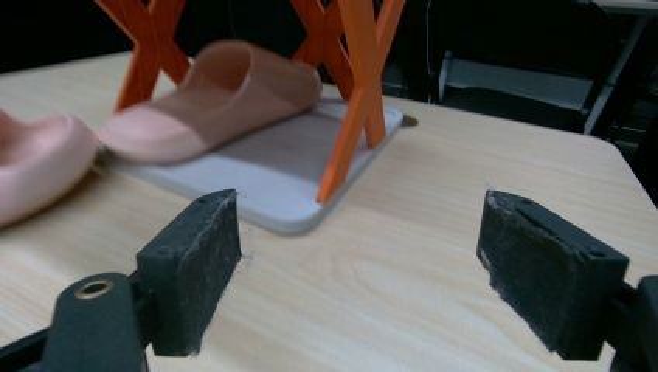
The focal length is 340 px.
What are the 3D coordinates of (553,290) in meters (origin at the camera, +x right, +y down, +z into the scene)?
(0.047, 0.022, 0.070)

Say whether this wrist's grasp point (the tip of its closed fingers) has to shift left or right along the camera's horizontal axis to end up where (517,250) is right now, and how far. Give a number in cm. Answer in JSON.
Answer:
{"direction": "right", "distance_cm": 3.7}

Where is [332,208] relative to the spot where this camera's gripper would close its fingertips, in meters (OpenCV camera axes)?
(-0.005, 0.011, 0.152)

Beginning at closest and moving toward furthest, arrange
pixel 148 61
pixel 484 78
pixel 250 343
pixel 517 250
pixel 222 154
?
pixel 517 250 < pixel 250 343 < pixel 222 154 < pixel 148 61 < pixel 484 78

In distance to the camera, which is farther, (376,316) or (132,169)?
(132,169)

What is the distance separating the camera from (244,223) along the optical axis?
0.800 feet

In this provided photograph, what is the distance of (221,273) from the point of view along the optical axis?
0.278 feet

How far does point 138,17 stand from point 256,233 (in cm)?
24.8

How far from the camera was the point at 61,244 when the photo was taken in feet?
0.709

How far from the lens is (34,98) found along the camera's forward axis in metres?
0.425

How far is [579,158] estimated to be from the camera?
363mm

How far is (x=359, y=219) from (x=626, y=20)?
1895mm

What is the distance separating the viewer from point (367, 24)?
220 millimetres

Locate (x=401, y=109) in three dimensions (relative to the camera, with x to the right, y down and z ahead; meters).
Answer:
(0.100, -0.105, 0.462)

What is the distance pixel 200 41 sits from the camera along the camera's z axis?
1.492 metres

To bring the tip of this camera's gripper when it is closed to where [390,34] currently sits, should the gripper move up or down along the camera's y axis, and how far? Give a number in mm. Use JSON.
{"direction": "up", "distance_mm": 127}

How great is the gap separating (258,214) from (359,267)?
8.0 centimetres

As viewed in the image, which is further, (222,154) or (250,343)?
(222,154)

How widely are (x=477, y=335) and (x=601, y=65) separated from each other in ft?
2.977

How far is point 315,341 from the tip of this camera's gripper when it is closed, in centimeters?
9.4

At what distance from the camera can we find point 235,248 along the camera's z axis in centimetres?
9.4

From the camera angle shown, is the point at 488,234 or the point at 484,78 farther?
the point at 484,78

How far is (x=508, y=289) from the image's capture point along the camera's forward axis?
0.085m

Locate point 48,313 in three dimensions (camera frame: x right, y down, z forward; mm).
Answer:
(-146, 67, 175)

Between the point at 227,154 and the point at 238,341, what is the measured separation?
0.600 feet

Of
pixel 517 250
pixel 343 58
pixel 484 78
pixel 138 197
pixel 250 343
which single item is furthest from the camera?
pixel 484 78

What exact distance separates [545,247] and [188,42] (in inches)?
67.03
